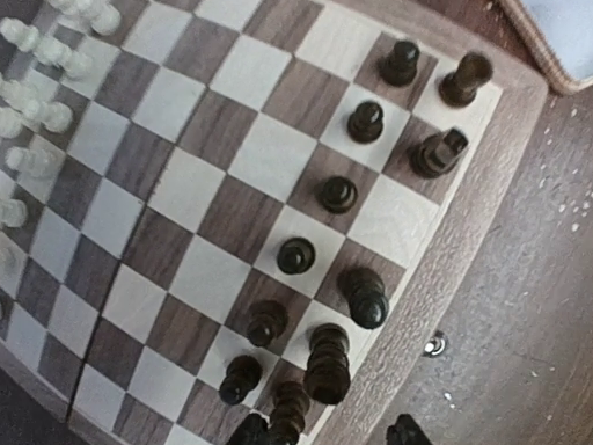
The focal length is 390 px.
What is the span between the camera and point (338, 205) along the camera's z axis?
15.7 cm

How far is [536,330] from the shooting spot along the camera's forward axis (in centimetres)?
17.6

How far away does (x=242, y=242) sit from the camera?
169 mm

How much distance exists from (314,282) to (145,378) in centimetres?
9.8

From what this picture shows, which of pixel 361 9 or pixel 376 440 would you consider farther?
pixel 376 440

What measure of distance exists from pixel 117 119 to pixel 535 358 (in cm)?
25.2

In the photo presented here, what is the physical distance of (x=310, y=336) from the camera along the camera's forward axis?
0.166 m

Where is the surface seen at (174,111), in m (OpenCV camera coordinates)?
(-0.058, -0.052, 0.173)

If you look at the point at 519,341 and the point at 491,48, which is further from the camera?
the point at 519,341

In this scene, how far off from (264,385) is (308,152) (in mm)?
106

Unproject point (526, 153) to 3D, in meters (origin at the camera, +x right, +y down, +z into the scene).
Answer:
(0.120, -0.037, 0.178)

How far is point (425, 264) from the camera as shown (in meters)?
0.160

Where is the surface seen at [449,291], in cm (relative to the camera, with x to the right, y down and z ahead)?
(6.7, 3.0, 16.0)

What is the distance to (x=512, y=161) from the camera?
6.15 inches

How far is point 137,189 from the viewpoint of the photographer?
0.175 meters

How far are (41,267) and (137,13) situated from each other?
0.476 ft

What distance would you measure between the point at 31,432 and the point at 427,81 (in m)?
0.338

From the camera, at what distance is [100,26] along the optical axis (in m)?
0.173

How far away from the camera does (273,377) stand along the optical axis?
6.60 inches

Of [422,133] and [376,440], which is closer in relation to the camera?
[422,133]

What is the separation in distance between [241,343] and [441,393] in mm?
108
